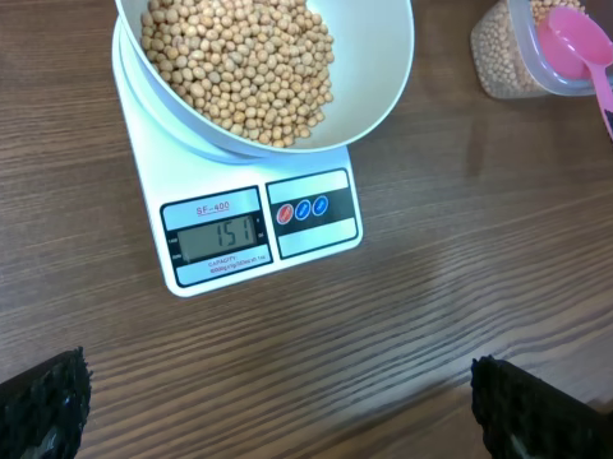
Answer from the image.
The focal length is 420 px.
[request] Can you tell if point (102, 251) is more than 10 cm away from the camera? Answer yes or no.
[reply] yes
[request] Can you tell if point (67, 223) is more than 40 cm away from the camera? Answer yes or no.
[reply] no
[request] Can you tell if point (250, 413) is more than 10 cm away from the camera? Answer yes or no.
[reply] yes
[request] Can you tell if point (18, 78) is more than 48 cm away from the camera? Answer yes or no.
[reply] no
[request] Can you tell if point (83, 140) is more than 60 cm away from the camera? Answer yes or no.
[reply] no
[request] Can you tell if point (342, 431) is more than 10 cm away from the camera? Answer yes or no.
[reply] yes
